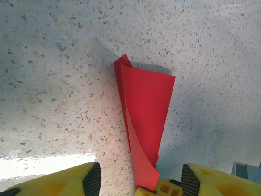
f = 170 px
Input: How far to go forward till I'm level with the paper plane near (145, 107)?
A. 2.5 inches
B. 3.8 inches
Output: B
